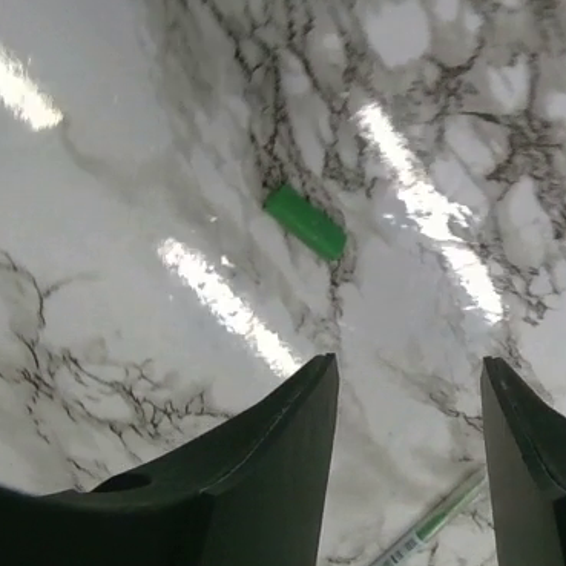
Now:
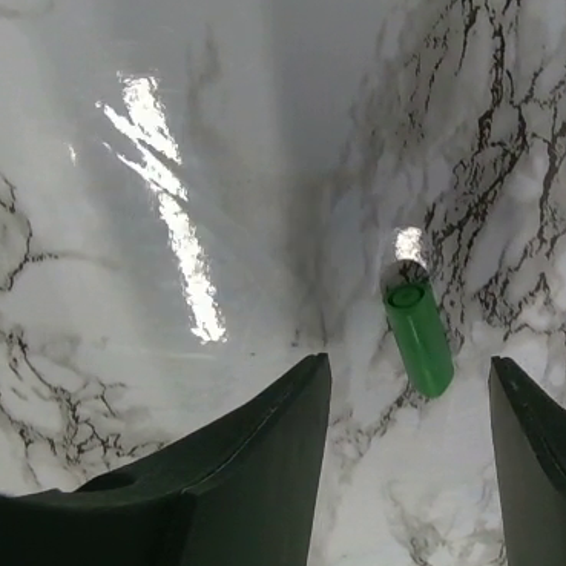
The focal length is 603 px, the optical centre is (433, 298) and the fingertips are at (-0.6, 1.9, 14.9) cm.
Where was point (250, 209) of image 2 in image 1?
[144, 194]
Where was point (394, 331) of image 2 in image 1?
[290, 231]
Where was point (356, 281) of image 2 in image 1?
[240, 207]
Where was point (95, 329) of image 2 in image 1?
[108, 326]
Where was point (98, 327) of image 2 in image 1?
[110, 324]
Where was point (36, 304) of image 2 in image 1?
[65, 327]
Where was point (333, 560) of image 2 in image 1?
[385, 441]
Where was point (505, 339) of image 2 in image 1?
[369, 197]
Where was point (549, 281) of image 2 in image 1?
[365, 138]
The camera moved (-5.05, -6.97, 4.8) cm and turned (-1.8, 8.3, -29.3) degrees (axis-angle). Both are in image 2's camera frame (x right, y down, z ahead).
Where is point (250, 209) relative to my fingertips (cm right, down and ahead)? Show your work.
Same point in image 1: (144, 194)
Lens distortion: small
Corrected for the turn = (144, 194) rotated by (1.8, -8.3, 29.3) degrees = (132, 4)
Parallax in y = 4 - 209 = -205 px
Pixels from centre = 4 - 298 = -294 px
Depth = (focal length × move down - pixels from centre × move ahead) / parallax = (603 × (-6.97) - (-294) × 4.8) / (-205) = (-4202.91 - (-1411.2)) / (-205) = -2791.71 / (-205) = 13.6 cm
Right of the camera = (x - centre x) × depth / focal length = (250 - 433) × 13.6 / 603 = -4.1 cm
Down from the camera = (y - centre y) × depth / focal length = (209 - 298) × 13.6 / 603 = -2.0 cm
From the fingertips = (right, down, depth) - fingertips = (-4.1, -2.0, 13.6) - (-0.6, 1.9, 14.9) = (-3.5, -3.9, -1.3) cm
Between the fingers? no
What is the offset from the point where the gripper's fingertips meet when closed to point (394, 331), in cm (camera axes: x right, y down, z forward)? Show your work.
Same point in image 1: (290, 231)
Lens distortion: small
Corrected for the turn = (290, 231) rotated by (1.8, -8.3, 29.3) degrees = (256, 122)
Parallax in y = 122 - 331 = -209 px
Pixels from centre = 122 - 298 = -176 px
Depth = (focal length × move down - pixels from centre × move ahead) / parallax = (603 × (-6.97) - (-176) × 4.8) / (-209) = (-4202.91 - (-844.8)) / (-209) = -3358.11 / (-209) = 16.1 cm
Right of the camera = (x - centre x) × depth / focal length = (394 - 433) × 16.1 / 603 = -1.0 cm
Down from the camera = (y - centre y) × depth / focal length = (331 - 298) × 16.1 / 603 = 0.9 cm
From the fingertips = (right, down, depth) - fingertips = (-1.0, 0.9, 16.1) - (-0.6, 1.9, 14.9) = (-0.4, -1.0, 1.2) cm
Between the fingers? no
